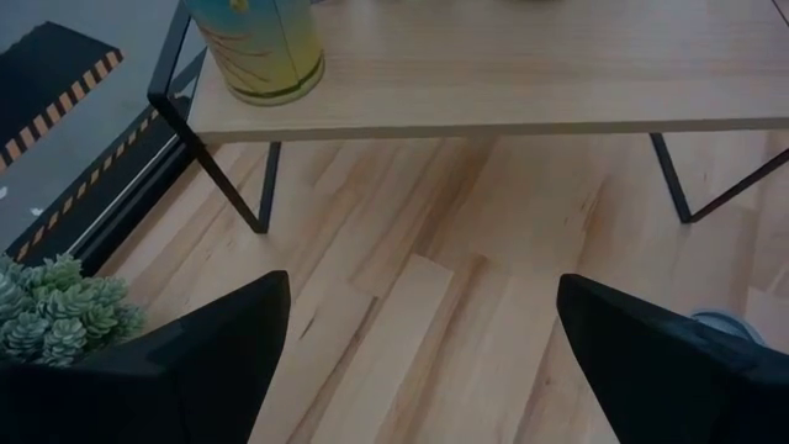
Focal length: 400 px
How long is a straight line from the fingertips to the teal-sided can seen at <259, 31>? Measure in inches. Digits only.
7.0

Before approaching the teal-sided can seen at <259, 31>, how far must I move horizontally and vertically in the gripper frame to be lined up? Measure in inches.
3.3 to the left, 3.2 up

